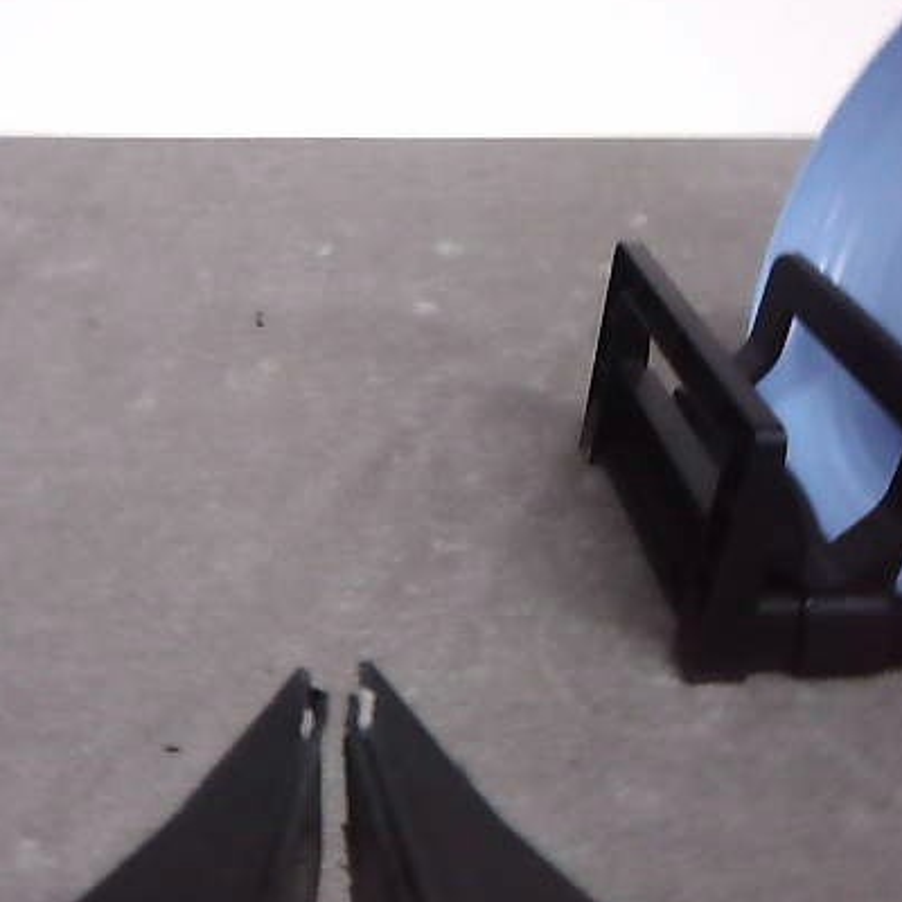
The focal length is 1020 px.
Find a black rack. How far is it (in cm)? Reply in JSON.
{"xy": [767, 594], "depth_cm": 27.9}
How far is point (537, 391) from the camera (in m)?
0.415
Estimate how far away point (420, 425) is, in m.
0.393
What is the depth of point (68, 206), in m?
0.592
